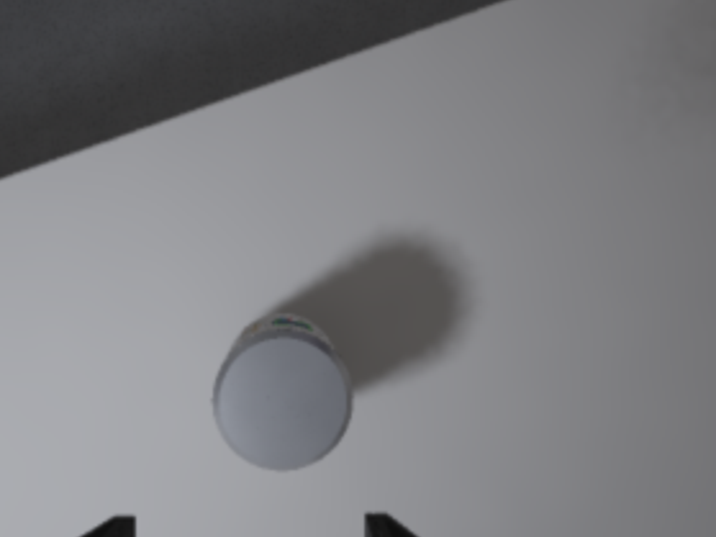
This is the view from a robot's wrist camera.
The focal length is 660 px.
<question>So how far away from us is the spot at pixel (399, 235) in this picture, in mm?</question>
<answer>Around 461 millimeters.</answer>
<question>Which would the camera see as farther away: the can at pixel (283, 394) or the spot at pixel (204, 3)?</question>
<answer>The spot at pixel (204, 3).</answer>
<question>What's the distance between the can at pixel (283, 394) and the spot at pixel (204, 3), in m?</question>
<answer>Around 1.049 meters.</answer>
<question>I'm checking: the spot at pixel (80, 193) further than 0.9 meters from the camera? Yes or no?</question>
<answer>No.</answer>
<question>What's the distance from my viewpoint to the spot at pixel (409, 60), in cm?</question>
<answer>Around 46.0 centimeters.</answer>
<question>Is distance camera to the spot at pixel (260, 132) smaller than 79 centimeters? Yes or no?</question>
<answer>Yes.</answer>
